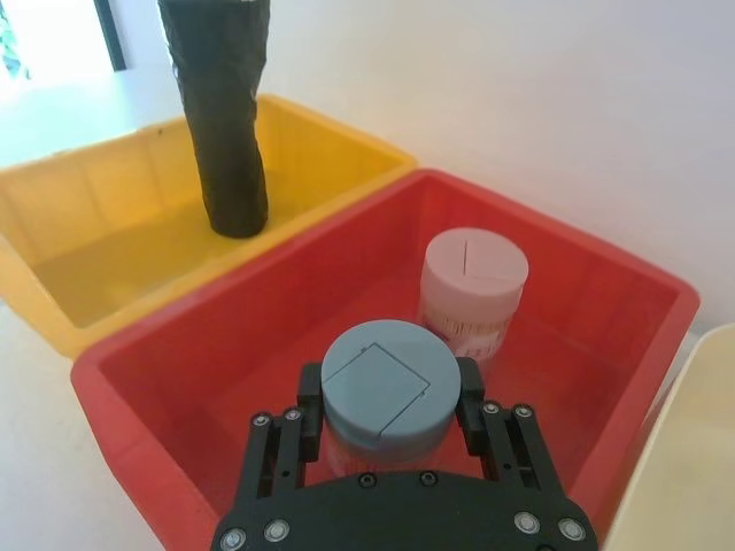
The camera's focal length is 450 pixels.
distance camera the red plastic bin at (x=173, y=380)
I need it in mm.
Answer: About 208 millimetres
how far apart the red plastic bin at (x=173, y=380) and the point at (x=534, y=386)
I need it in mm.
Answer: About 190 millimetres
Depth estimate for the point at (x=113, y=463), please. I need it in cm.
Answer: About 14.9 centimetres
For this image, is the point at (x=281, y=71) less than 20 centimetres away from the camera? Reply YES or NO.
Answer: NO
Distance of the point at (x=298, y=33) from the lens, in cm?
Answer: About 43.0 centimetres
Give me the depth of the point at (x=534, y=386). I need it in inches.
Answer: About 10.0 inches
